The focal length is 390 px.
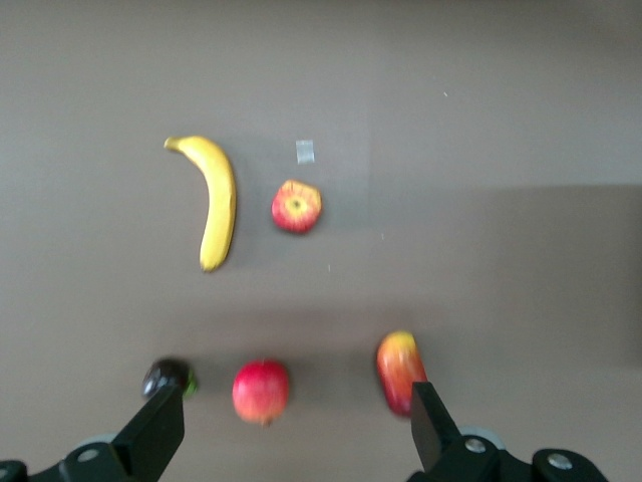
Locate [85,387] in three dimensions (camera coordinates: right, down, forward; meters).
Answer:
(-0.352, 0.209, 0.569)

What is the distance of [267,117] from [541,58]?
39.8 centimetres

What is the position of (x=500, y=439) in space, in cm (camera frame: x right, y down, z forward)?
(26.8, 29.5, 58.7)

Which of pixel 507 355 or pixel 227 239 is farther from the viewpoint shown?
pixel 507 355

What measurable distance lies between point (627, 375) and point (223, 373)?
61.1 centimetres

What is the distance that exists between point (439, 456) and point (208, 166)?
1.571 ft

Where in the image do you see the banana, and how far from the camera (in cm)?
[216,201], 52.0 cm

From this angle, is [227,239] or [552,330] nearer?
[227,239]

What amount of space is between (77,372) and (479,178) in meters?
0.652

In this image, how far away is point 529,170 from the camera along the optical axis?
56.0 cm

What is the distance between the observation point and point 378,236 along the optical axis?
1.844 ft

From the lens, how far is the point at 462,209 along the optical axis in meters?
0.562

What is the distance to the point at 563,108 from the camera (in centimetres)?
55.4

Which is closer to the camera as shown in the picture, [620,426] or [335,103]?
[335,103]

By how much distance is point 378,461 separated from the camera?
0.589m

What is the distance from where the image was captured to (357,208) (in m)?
0.558

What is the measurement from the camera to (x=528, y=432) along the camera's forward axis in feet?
1.937

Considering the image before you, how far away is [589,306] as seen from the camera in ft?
1.893
